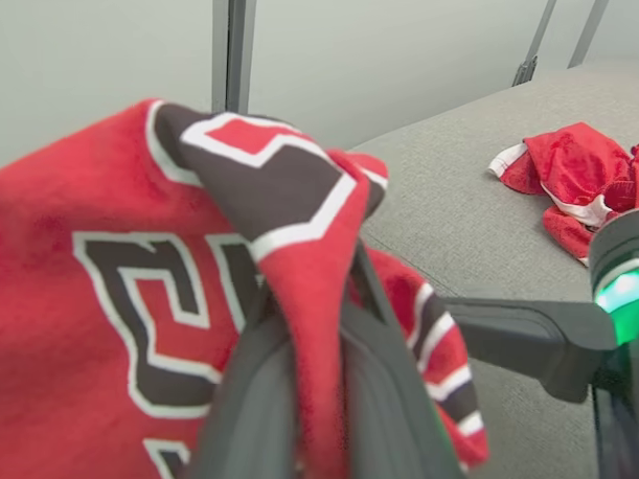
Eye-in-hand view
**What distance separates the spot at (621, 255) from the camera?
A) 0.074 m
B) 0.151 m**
B)

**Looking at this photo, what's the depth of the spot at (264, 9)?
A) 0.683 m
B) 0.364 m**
A)

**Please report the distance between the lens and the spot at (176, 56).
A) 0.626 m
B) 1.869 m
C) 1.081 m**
A)

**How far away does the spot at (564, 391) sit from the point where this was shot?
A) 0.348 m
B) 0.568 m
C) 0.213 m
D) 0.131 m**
D)

